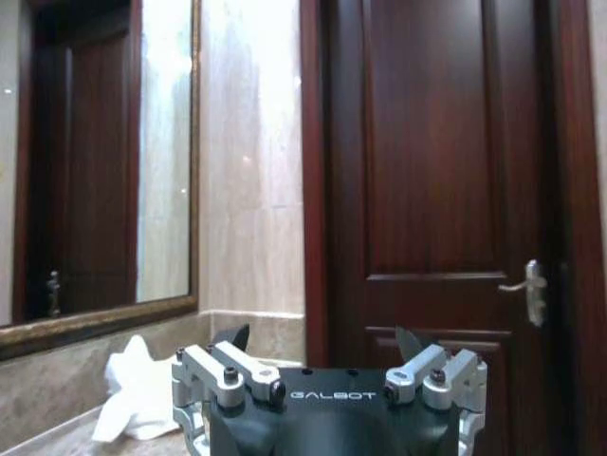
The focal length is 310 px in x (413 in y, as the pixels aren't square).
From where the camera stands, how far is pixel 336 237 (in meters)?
1.11

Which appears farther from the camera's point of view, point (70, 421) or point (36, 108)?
point (36, 108)

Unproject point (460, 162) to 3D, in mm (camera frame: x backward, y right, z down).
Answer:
(-993, 495, -163)

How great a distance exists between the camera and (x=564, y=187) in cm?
84.0

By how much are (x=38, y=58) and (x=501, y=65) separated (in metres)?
2.07

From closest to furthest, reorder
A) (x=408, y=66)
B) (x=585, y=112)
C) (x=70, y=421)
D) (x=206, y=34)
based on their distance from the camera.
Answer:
1. (x=70, y=421)
2. (x=585, y=112)
3. (x=408, y=66)
4. (x=206, y=34)

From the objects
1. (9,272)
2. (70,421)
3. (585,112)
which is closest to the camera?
(70,421)

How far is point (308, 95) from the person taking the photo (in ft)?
3.44

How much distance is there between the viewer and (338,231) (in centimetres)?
110.6

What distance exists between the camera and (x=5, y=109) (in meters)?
1.51

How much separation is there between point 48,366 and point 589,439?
1256 millimetres

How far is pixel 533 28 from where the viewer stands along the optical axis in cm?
93.7

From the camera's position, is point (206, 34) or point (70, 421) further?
point (206, 34)

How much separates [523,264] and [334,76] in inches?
30.74

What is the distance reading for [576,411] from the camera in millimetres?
798

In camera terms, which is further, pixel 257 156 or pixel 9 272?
pixel 9 272

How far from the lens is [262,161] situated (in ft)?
3.70

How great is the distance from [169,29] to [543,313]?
1.56m

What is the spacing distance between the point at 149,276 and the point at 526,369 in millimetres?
1333

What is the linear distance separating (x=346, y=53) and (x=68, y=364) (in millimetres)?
1071

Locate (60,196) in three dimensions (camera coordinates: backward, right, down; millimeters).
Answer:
(-1522, -1240, -125)

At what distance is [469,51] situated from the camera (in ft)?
3.28

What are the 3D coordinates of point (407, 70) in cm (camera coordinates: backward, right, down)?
(-105.9, 34.4, -41.2)
